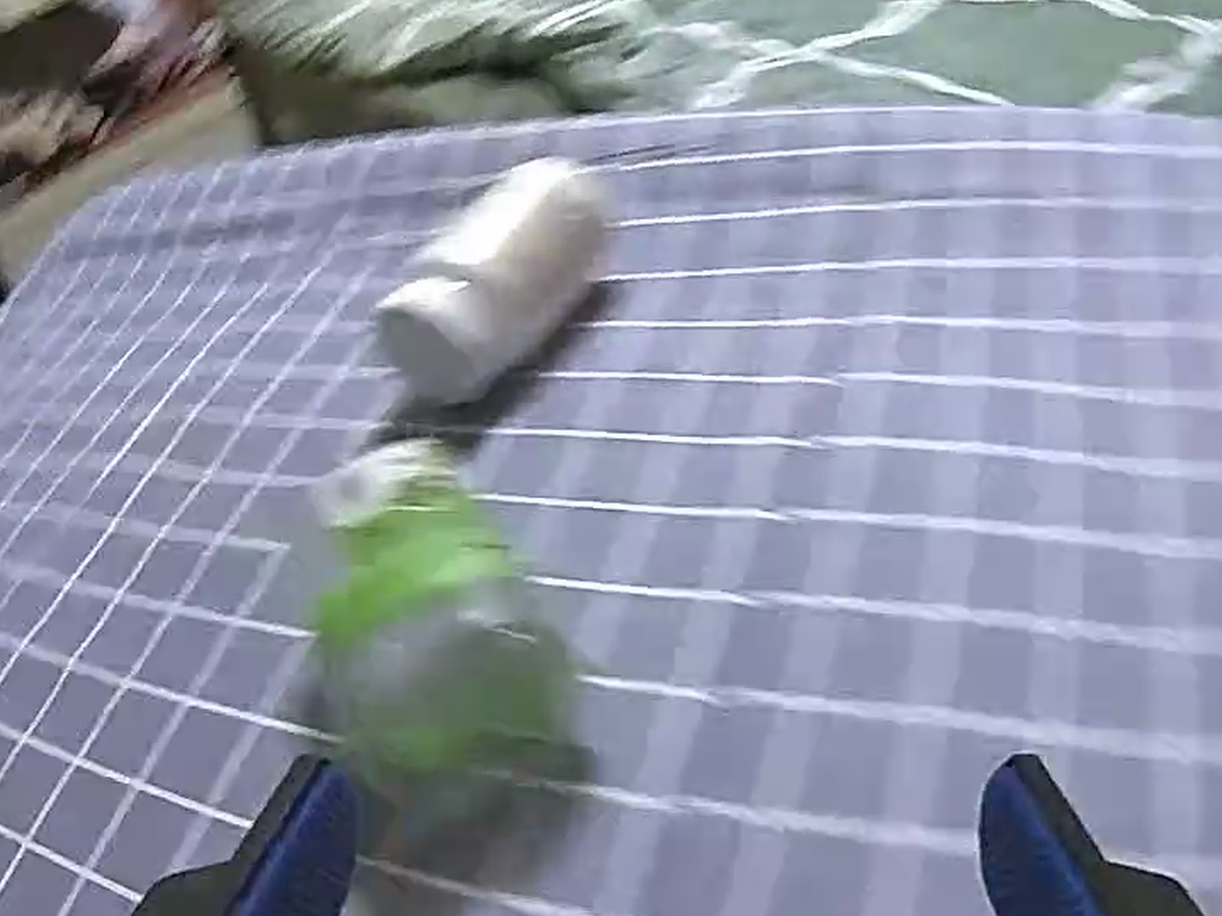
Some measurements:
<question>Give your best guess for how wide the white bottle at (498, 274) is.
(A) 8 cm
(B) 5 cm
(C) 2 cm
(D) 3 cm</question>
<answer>B</answer>
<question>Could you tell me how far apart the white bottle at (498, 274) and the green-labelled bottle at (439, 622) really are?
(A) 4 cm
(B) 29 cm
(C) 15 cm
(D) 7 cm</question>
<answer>C</answer>
